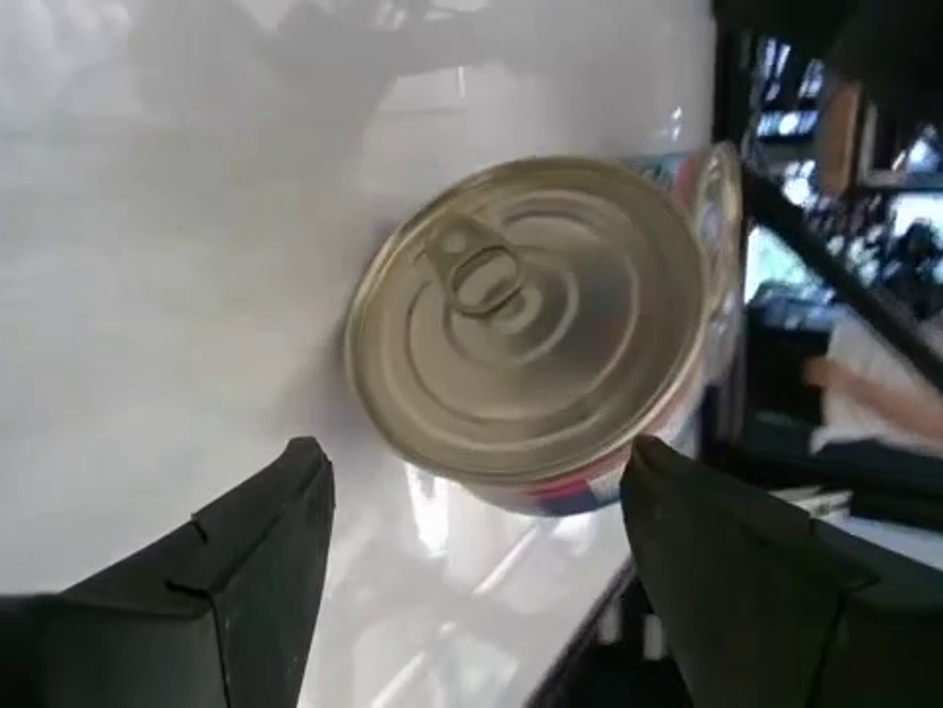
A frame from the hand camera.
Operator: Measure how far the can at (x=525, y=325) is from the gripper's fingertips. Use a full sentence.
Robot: The straight-line distance between the gripper tips and the can at (x=525, y=325) is 1.8 in.
